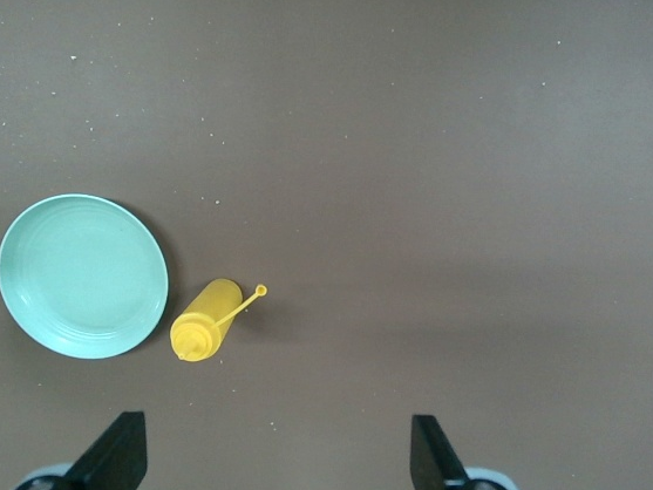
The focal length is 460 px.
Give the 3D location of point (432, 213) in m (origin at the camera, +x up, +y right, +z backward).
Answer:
(0.037, 0.126, -0.547)

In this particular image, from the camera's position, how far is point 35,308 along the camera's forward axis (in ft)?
1.751

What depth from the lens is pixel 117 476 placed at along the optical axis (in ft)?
0.408

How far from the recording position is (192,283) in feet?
1.799

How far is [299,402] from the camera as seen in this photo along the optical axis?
0.581 m

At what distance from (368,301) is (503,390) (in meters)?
0.218

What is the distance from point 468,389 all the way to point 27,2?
68.9 centimetres

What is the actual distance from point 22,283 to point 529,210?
0.614m

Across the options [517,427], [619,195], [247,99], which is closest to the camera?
[247,99]

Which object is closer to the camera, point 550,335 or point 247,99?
point 247,99

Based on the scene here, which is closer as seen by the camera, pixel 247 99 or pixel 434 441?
pixel 434 441

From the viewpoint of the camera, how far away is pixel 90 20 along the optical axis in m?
0.495

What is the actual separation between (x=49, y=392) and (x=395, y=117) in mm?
552

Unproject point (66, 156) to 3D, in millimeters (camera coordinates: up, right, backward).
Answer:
(103, -302, -518)

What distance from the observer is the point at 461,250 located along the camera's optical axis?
556 mm

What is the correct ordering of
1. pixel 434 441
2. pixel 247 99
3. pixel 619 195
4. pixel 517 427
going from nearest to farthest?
pixel 434 441
pixel 247 99
pixel 619 195
pixel 517 427

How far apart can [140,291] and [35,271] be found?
0.127m

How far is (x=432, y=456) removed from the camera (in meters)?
0.120

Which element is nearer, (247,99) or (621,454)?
(247,99)

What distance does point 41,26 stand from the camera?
0.494 metres

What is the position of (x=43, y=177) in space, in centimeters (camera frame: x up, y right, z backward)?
(7.9, -33.1, -52.0)

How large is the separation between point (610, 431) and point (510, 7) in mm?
552

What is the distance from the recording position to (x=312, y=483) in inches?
23.72
